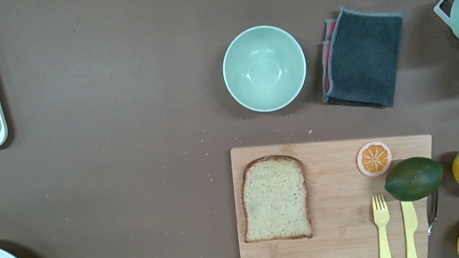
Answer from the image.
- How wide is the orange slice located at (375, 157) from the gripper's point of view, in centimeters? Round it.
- 6cm.
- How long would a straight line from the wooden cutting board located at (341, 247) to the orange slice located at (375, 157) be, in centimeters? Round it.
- 17cm.
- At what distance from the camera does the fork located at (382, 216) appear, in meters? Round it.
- 0.54m.
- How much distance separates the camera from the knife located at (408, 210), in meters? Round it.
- 0.54m.
